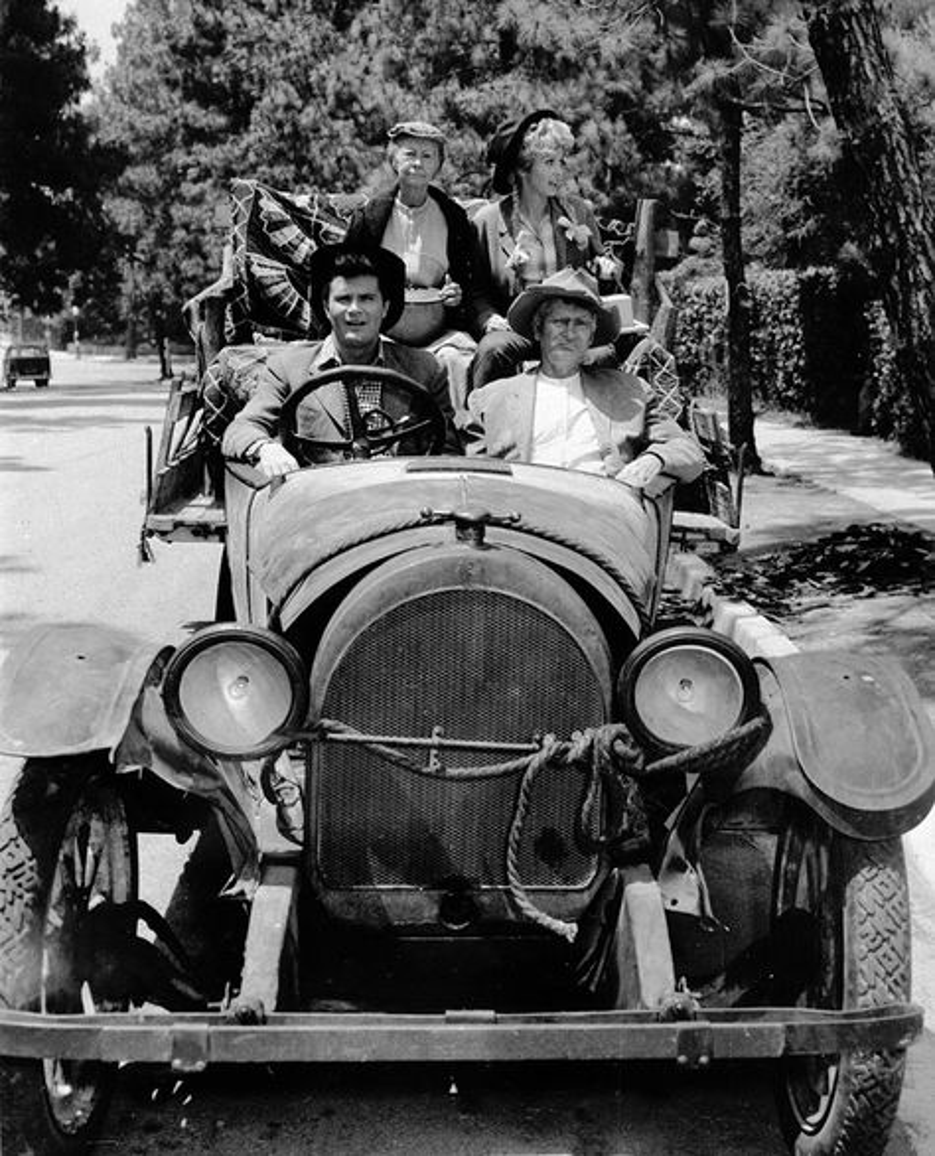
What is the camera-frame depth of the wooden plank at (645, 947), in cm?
336.5
